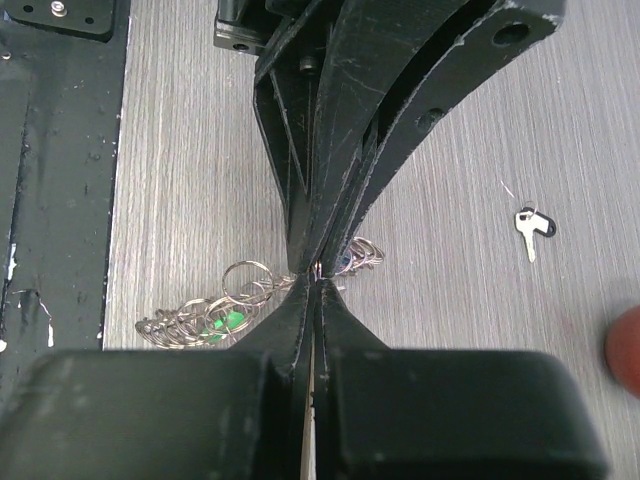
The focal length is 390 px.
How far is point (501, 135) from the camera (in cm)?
42.2
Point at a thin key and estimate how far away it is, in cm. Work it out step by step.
Location: (525, 224)
Opposite edges: (524, 212), (533, 261)
Span in pixels = sqrt((533 - 524)**2 + (261 - 212)**2) = 50 px
Real span ~ 5.2 cm
Depth = focal length * real span / span in pixels = 390 * 5.2 / 50 = 40.6 cm
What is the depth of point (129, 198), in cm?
29.3
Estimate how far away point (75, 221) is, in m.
0.278
